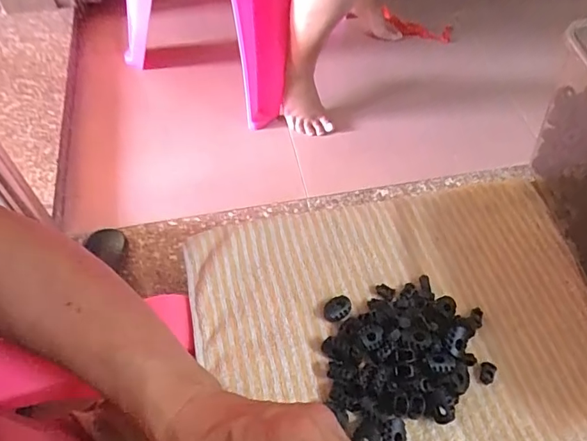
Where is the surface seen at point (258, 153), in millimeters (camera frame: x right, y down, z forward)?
(-93, -182, 1321)

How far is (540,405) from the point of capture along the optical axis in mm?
339

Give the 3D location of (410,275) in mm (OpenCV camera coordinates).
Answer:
(97, 46, 398)

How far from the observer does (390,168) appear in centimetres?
143.5

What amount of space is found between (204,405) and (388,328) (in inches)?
5.63

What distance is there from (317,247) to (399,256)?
7.0cm

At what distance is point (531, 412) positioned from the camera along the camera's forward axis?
0.336m

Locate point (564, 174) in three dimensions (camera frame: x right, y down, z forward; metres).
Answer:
(0.229, -0.039, 0.403)

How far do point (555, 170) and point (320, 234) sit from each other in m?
0.212

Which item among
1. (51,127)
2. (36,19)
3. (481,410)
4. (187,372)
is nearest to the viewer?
(187,372)

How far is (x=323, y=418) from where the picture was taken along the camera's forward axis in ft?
0.846

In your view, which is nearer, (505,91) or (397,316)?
(397,316)

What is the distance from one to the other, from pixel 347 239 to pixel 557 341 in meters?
0.183

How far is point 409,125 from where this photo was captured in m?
1.306

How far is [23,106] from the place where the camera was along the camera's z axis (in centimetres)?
110.3

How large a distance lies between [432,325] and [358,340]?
56mm

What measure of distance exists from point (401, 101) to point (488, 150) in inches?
11.82

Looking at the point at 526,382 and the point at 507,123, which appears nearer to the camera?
the point at 526,382

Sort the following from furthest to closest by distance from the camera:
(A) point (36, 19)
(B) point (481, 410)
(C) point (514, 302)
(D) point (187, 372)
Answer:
(A) point (36, 19), (C) point (514, 302), (B) point (481, 410), (D) point (187, 372)

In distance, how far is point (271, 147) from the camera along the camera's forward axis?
1.278 meters

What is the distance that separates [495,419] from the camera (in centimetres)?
33.3

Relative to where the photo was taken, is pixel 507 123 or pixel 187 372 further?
pixel 507 123

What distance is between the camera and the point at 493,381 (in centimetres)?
34.6
